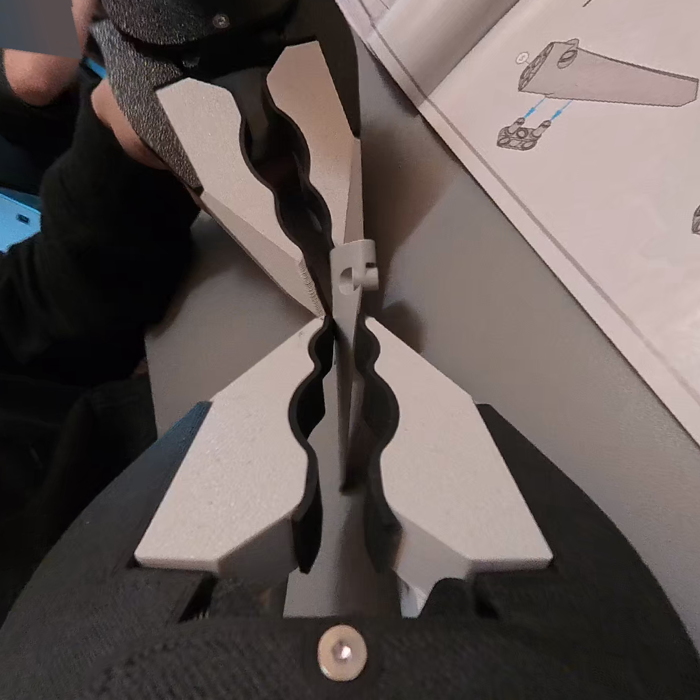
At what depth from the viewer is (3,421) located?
0.901 ft

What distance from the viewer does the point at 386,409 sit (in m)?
0.10

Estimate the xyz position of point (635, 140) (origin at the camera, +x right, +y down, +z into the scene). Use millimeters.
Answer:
(83, -60, 126)

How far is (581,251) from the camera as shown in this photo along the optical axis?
12.6 cm

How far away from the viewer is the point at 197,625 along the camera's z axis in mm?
51

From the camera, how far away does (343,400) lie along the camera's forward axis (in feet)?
0.47

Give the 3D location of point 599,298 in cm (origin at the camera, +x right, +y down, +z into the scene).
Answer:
(6.9, -1.4, 11.8)

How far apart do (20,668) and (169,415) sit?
0.23 meters

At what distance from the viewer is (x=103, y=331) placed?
328mm

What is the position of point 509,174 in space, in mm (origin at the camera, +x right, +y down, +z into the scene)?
(56, -61, 151)

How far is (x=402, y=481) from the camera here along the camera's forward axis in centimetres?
7.5

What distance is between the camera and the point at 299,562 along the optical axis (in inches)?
2.96

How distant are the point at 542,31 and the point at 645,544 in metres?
0.17

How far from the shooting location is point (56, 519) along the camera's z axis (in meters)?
0.24
